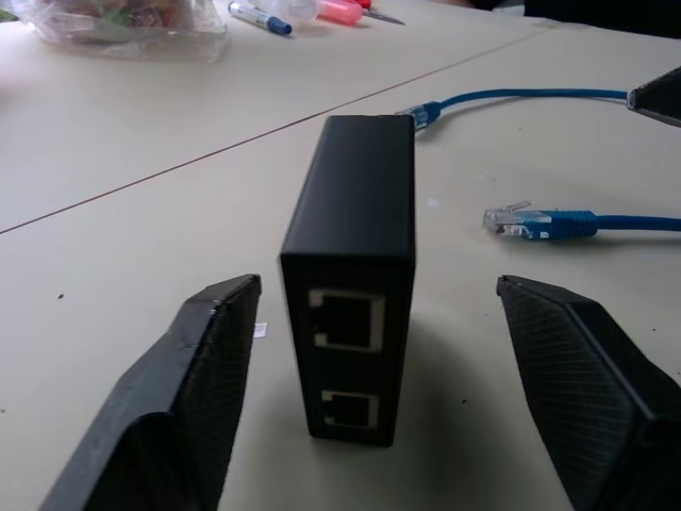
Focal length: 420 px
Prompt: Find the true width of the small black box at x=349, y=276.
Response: 21 mm

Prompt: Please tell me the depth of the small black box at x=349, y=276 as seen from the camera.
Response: 69 mm

